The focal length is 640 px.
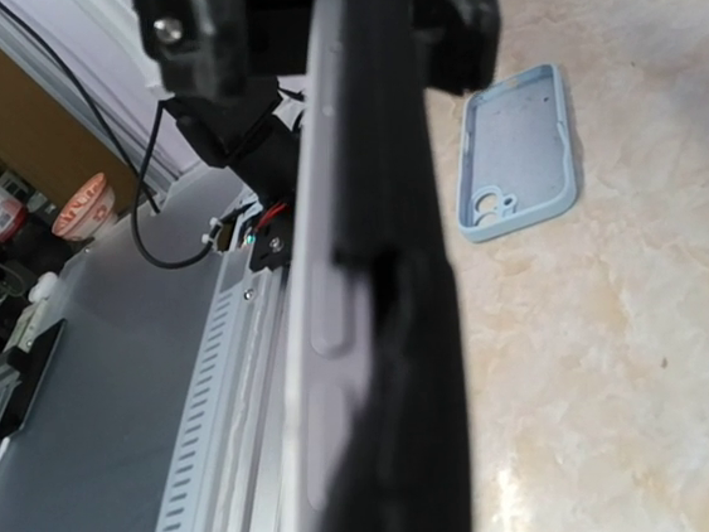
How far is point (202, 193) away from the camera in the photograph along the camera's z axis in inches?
29.36

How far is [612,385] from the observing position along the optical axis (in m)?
0.272

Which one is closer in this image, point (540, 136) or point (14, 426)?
point (540, 136)

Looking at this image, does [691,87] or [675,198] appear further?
[691,87]

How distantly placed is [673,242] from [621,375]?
0.075 metres

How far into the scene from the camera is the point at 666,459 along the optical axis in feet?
0.771

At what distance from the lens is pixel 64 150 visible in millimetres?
1587

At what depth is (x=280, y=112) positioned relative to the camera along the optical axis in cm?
69.5

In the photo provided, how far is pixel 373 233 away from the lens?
6.1 cm

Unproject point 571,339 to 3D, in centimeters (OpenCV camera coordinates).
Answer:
(10.5, 3.6, 30.2)

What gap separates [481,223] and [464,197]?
0.026 m

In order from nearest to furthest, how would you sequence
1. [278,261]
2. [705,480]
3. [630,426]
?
[705,480]
[630,426]
[278,261]

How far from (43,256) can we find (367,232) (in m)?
1.003

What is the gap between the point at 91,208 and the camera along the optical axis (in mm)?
872

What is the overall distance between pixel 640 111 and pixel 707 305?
0.505 ft

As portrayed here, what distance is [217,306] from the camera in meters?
0.543

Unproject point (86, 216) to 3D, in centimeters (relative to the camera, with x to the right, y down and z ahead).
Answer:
(-38.3, -7.1, 87.4)

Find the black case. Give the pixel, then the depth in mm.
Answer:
(409,401), 50 mm
